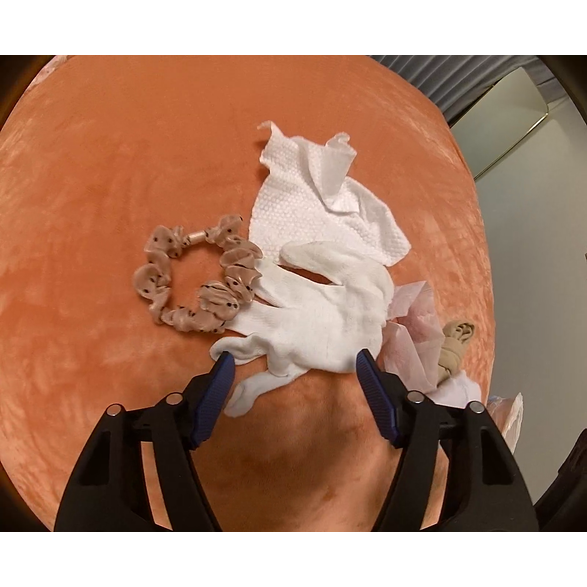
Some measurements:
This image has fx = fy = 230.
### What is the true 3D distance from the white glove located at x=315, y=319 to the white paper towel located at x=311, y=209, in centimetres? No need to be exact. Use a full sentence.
The real-world distance between the white glove located at x=315, y=319 and the white paper towel located at x=311, y=209 is approximately 9 centimeters.

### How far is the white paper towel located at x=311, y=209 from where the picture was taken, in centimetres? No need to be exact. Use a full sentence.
The white paper towel located at x=311, y=209 sits 17 centimeters from the camera.

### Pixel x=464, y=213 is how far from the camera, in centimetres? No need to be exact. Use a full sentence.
Relative to the camera, pixel x=464, y=213 sits at a depth of 31 centimeters.

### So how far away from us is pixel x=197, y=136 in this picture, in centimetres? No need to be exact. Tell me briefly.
Along the camera's viewing axis, pixel x=197, y=136 is 16 centimeters out.

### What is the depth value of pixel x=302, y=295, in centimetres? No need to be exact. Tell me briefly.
The range from the camera to pixel x=302, y=295 is 14 centimeters.

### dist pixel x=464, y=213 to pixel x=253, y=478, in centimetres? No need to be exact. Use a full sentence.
Taking depth into account, pixel x=464, y=213 and pixel x=253, y=478 are 47 centimeters apart.

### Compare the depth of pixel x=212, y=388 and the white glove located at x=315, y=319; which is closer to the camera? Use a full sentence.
Checking pixel x=212, y=388 against the white glove located at x=315, y=319, the one with less depth is pixel x=212, y=388.

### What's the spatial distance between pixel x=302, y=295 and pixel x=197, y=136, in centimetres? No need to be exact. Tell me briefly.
The distance separating pixel x=302, y=295 and pixel x=197, y=136 is roughly 17 centimeters.

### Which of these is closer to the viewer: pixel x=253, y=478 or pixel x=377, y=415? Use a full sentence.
When pixel x=253, y=478 and pixel x=377, y=415 are compared by distance to the camera, the closer is pixel x=377, y=415.

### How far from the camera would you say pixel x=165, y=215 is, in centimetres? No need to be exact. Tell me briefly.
The camera's distance to pixel x=165, y=215 comes out to 13 centimeters.

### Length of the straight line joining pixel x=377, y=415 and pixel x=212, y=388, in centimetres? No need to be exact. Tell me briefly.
Going straight from pixel x=377, y=415 to pixel x=212, y=388 covers 7 centimeters.

